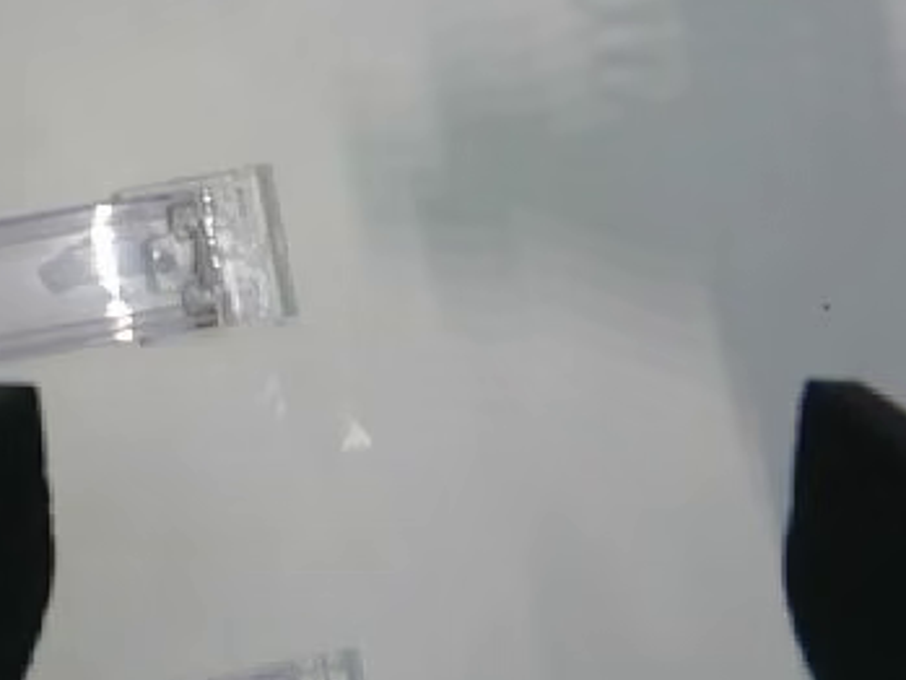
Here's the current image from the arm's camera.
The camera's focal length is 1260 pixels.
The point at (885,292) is 0.0cm above the tabletop.
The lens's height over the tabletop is 30.5cm.
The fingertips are 18.6cm off the tabletop.
